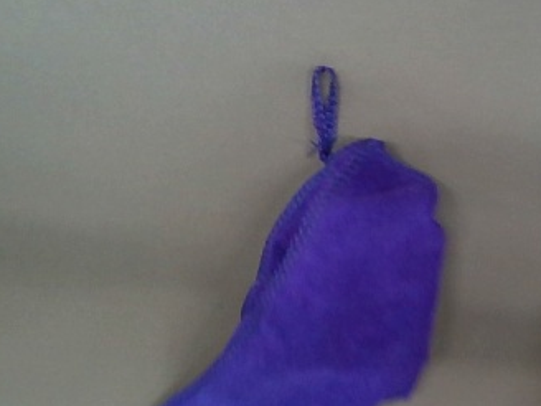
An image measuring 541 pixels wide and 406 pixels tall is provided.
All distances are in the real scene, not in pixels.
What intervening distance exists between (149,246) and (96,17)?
4.68 inches

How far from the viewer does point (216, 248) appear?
0.35 metres

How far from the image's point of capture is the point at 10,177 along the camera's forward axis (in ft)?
1.18

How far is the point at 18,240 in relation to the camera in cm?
36.9

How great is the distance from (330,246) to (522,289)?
119 millimetres

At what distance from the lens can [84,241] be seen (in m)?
0.36

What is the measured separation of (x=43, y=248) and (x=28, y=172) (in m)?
0.04

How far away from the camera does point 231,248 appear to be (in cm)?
35.1

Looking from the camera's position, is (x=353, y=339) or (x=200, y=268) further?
(x=200, y=268)

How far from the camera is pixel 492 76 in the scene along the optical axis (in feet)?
1.00

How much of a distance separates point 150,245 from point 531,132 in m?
0.21

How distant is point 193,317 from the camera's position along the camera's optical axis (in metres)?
0.37

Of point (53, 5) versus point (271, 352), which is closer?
point (271, 352)

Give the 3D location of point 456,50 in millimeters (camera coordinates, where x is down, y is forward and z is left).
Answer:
(-74, 304, -90)

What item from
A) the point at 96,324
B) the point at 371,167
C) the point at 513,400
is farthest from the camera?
the point at 96,324

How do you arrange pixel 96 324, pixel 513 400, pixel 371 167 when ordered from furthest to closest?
pixel 96 324, pixel 513 400, pixel 371 167

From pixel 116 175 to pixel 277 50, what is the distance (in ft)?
0.35

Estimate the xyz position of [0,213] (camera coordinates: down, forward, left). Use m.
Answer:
(0.006, 0.366, 0.142)

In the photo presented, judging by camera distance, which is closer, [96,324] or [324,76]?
[324,76]

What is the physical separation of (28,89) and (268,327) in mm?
171

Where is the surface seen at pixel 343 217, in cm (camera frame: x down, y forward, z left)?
(0.6, 28.8, -3.4)

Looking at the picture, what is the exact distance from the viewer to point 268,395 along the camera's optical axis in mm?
333

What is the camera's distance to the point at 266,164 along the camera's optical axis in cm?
33.5
